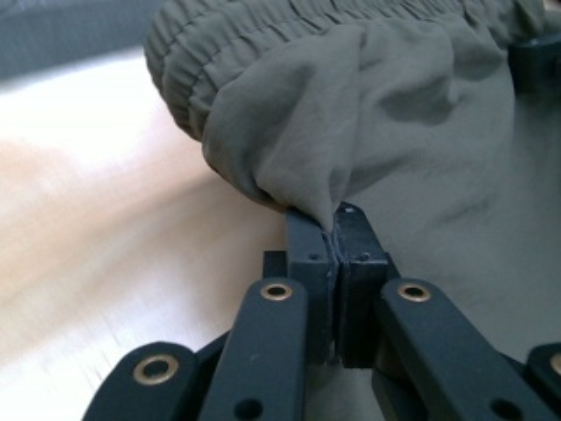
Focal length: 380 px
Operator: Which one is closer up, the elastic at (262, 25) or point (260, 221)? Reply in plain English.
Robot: Going with the elastic at (262, 25).
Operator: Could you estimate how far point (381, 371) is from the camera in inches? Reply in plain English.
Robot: Its depth is about 2.9 inches.
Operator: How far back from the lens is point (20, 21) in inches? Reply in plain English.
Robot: The depth is 43.1 inches.
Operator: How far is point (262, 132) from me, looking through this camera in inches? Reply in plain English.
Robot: 4.3 inches, roughly.
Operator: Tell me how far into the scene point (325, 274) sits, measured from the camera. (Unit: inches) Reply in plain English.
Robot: Close to 3.2 inches.
